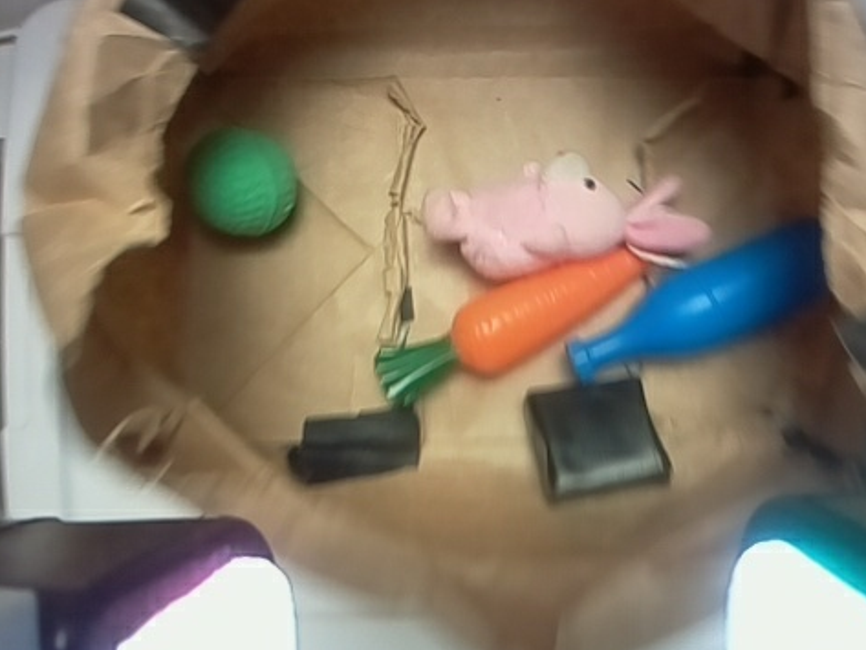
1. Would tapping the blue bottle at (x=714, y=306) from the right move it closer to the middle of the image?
yes
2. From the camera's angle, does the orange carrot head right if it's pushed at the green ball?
no
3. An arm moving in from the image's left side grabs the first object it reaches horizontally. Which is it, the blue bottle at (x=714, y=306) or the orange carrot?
the orange carrot
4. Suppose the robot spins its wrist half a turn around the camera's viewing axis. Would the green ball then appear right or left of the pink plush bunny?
right
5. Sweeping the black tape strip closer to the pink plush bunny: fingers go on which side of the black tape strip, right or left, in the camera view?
left
